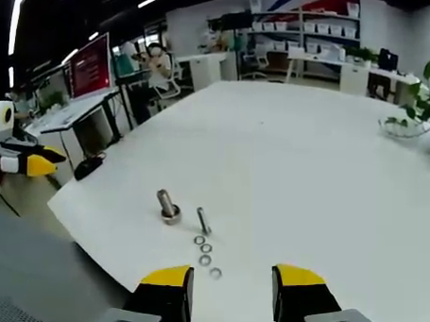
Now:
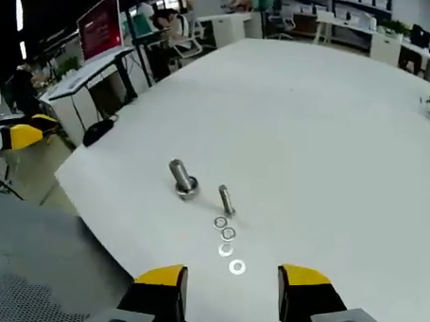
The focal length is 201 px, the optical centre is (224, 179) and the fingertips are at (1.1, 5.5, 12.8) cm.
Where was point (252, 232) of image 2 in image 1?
[229, 248]
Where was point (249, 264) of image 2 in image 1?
[227, 272]
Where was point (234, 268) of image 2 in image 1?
[214, 275]
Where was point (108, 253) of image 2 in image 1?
[103, 271]
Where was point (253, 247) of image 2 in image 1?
[231, 259]
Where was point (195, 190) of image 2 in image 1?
[177, 215]
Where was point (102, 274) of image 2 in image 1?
[97, 292]
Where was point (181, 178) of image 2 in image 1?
[166, 206]
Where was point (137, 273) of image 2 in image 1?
[136, 281]
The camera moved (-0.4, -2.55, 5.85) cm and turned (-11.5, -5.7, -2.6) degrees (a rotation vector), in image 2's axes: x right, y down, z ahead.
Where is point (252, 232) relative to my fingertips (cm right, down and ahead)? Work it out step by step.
Same point in image 1: (229, 248)
Lens distortion: small
Without the rotation = (229, 248) rotated by (11.5, 5.7, 2.6) degrees = (246, 206)
Disparity in y = 206 - 232 = -26 px
Pixels from centre = 206 - 179 = 27 px
Depth = (focal length · move down - pixels from centre · move ahead) / disparity = (201 · (-2.55) - 27 · 5.85) / (-26) = (-512.55 - 157.95) / (-26) = -670.5 / (-26) = 25.8 cm
Right of the camera ≈ 3.8 cm
Down from the camera ≈ 7.0 cm
Offset = (right, down, depth) - fingertips = (3.8, 7.0, 25.8) - (1.1, 5.5, 12.8) = (2.7, 1.5, 13.0) cm
Would the fingertips close on that exact spot? no
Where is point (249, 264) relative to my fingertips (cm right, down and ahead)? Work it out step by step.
Same point in image 1: (227, 272)
Lens distortion: small
Without the rotation = (227, 272) rotated by (11.5, 5.7, 2.6) degrees = (243, 227)
Disparity in y = 227 - 264 = -37 px
Pixels from centre = 227 - 179 = 48 px
Depth = (focal length · move down - pixels from centre · move ahead) / disparity = (201 · (-2.55) - 48 · 5.85) / (-37) = (-512.55 - 280.8) / (-37) = -793.35 / (-37) = 21.4 cm
Right of the camera ≈ 2.9 cm
Down from the camera ≈ 9.8 cm
Offset = (right, down, depth) - fingertips = (2.9, 9.8, 21.4) - (1.1, 5.5, 12.8) = (1.8, 4.3, 8.6) cm
Would the fingertips close on that exact spot? no
